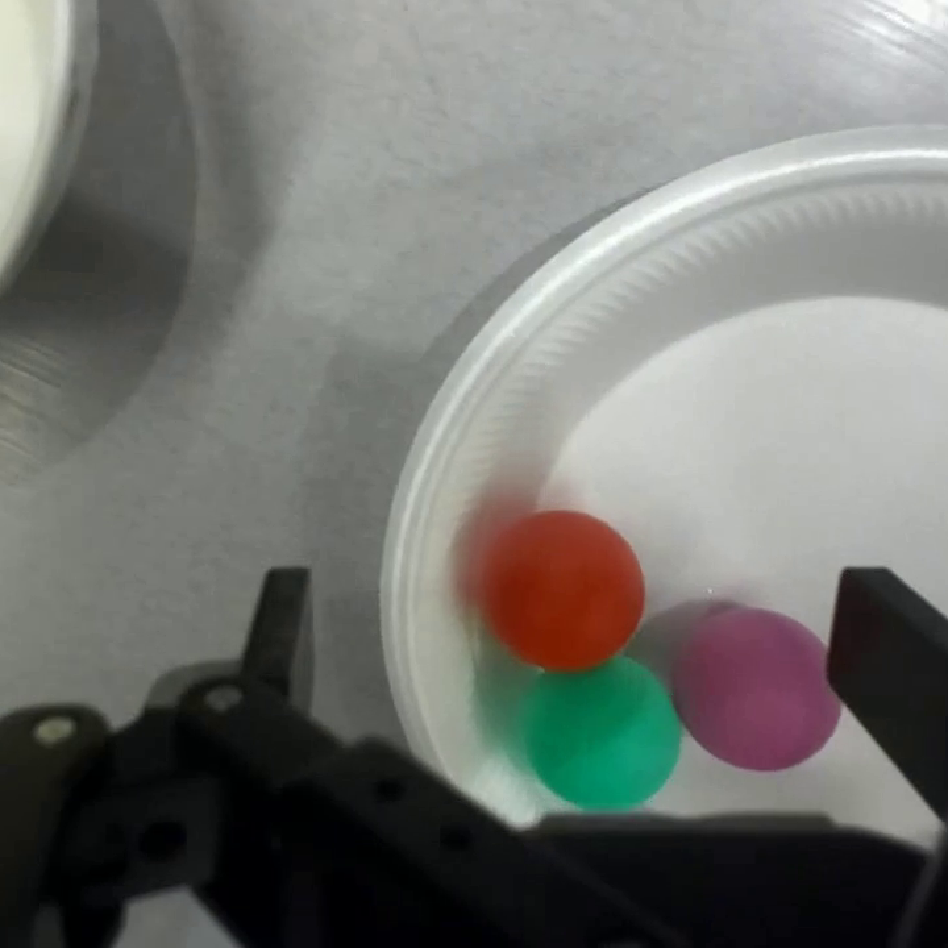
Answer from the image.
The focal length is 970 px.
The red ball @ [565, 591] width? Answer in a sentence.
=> To grasp the red ball @ [565, 591], the gripper must open about 1.6 inches.
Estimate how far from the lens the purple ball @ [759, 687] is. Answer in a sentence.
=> In this image, the depth of the purple ball @ [759, 687] is roughly 8.9 inches.
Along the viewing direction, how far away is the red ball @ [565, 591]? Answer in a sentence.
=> The scene depth at the red ball @ [565, 591] is 8.8 inches.
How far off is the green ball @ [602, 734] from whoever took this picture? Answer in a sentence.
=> The z-distance from the camera to the green ball @ [602, 734] is 9.0 inches.
